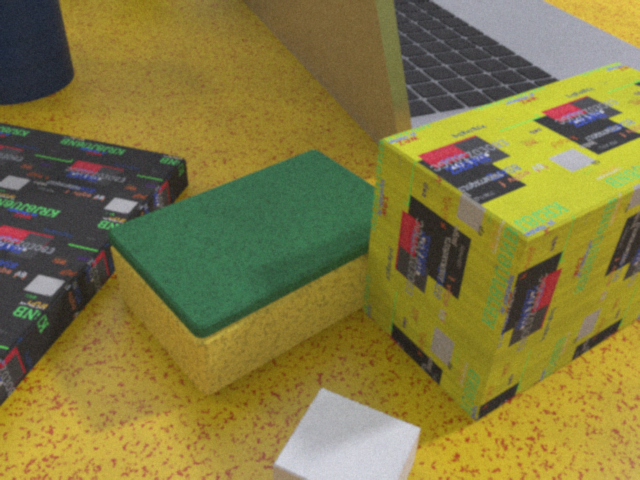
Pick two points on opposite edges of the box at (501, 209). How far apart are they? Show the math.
True span ~ 10.5 cm
Edges: (501, 100), (501, 404)
Span in the image = 404 - 100 = 304 px
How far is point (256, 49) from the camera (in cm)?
46.3
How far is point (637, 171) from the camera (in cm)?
19.8
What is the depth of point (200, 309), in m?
0.207
